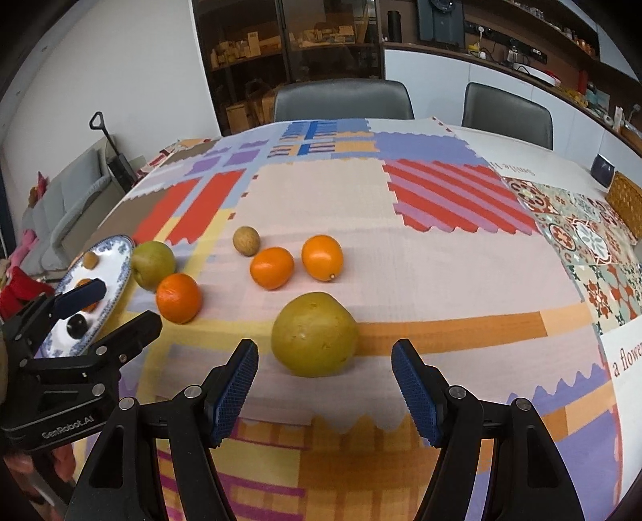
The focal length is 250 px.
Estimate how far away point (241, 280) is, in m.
0.204
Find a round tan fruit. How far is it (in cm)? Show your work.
Pixel: (246, 239)
Opposite edges: (246, 226), (246, 256)
Apparent span = 256 - 226 = 30 px
Real span: about 2.7 cm
Distance = focal length * real span / apparent span = 250 * 2.7 / 30 = 22.5 cm
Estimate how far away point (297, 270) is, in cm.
20.5
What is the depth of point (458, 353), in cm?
14.5
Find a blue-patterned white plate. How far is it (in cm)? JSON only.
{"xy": [114, 250], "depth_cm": 25.4}
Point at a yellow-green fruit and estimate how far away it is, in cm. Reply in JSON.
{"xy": [315, 333], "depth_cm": 12.0}
